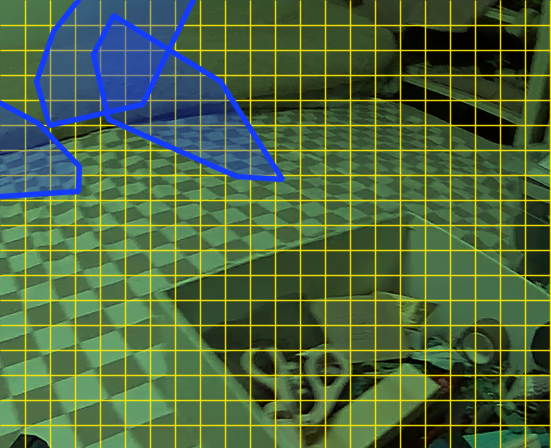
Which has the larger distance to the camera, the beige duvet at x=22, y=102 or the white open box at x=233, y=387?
Farther: the beige duvet
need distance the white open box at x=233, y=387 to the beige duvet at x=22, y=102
~82.4 cm
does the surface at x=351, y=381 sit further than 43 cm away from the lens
no
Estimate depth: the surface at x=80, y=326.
Close to 39.7 cm.
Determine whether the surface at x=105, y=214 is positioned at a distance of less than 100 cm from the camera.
yes
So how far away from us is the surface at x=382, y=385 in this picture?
It's about 28.6 cm away.
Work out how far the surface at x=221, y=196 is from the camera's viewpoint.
66.9 cm or so.
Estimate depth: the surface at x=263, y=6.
Looks like 133.5 cm.
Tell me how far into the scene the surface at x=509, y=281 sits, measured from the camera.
Estimated at 34.3 cm.
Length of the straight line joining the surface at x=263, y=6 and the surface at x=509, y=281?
About 126.4 cm apart.
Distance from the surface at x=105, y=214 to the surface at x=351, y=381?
Looks like 43.2 cm.
